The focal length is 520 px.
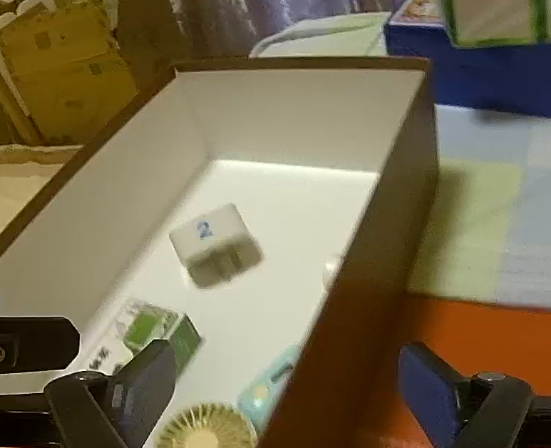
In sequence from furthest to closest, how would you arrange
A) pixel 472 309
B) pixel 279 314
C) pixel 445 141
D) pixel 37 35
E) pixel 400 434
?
pixel 37 35, pixel 445 141, pixel 279 314, pixel 472 309, pixel 400 434

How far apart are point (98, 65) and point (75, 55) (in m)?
0.067

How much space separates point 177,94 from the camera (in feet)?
1.602

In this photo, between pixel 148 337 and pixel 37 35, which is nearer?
pixel 148 337

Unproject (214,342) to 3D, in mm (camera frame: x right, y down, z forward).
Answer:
(-45, 86, 379)

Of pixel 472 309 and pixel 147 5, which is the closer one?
pixel 472 309

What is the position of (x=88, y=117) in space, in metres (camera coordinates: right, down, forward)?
(-0.467, -0.264, 1.250)

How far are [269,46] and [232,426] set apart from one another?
581 millimetres

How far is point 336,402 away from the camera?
26.0cm

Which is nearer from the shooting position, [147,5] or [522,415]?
[522,415]

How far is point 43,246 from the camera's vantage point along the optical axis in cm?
37.0

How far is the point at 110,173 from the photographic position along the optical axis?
42.8 cm

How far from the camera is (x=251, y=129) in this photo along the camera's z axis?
1.633ft

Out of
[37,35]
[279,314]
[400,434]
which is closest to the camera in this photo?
[400,434]

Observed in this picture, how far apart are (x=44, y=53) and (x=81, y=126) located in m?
0.214

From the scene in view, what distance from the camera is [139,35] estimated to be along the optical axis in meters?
1.144

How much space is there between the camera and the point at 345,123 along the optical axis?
0.445 meters

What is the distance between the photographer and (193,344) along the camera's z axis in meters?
0.374

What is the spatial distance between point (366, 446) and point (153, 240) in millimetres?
273

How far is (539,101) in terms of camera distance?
1.527ft

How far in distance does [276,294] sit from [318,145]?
15.1 centimetres

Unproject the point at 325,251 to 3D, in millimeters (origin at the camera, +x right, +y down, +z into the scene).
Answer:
(39, 22, 417)

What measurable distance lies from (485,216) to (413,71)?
128 millimetres
